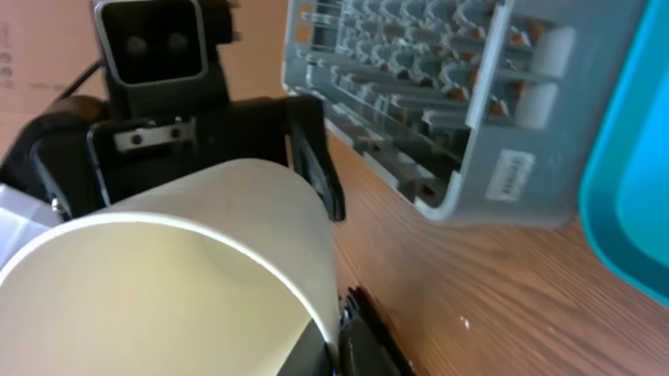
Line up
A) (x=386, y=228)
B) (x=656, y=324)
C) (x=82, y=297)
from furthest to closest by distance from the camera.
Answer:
1. (x=386, y=228)
2. (x=656, y=324)
3. (x=82, y=297)

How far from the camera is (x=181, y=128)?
21.1 cm

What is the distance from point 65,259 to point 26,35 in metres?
0.81

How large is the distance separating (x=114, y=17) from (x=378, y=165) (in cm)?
23.0

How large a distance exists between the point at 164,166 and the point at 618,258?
0.27 metres

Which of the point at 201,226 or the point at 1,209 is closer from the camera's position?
the point at 201,226

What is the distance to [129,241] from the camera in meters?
0.11

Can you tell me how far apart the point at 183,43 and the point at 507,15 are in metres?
0.17

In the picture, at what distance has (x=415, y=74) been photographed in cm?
45.9

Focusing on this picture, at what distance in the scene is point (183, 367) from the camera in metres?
0.12

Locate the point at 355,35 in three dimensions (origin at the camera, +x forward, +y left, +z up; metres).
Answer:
(0.593, -0.031, 0.219)

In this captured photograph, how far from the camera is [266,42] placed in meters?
0.83

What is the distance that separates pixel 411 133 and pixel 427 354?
0.805 ft

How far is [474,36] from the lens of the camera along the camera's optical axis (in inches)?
14.72

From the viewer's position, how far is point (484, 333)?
14.70 inches

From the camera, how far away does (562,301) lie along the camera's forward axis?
11.84 inches

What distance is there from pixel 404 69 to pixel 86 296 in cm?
43.7

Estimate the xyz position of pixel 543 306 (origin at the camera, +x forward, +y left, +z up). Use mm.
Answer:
(316, -161, -91)

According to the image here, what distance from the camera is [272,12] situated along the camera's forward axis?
0.81m

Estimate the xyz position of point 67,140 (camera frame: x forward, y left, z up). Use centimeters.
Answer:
(18.4, 11.9, 2.1)

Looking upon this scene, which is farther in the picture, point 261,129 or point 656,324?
point 656,324

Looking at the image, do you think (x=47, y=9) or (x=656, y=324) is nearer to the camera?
(x=656, y=324)

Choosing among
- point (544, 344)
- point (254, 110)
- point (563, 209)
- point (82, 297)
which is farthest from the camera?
point (544, 344)
